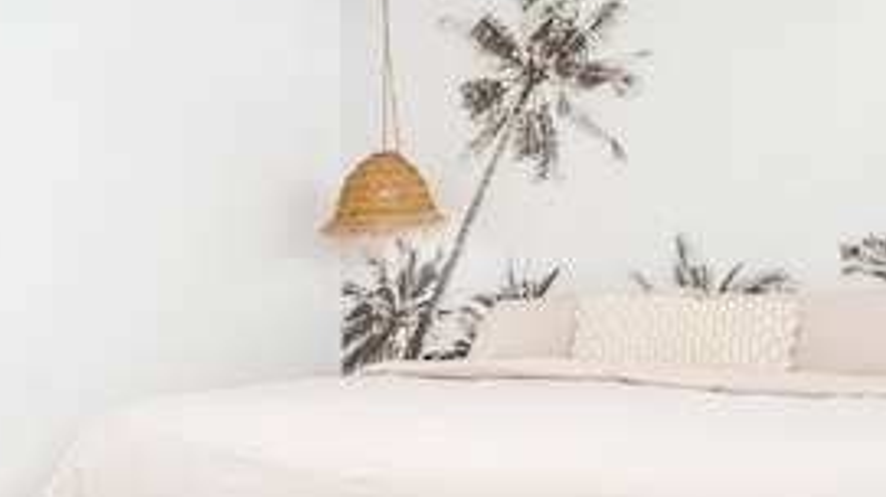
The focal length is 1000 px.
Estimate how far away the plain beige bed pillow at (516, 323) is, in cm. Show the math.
Endpoints: (476, 330), (575, 327)
Actual size ≈ 35.9 cm
Size in pixels = √((575 - 476)² + (330 - 327)²) = 99 px
Distance from the camera = focal length · actual size / size in pixels = 1000 · 35.9 / 99 = 362.6 cm
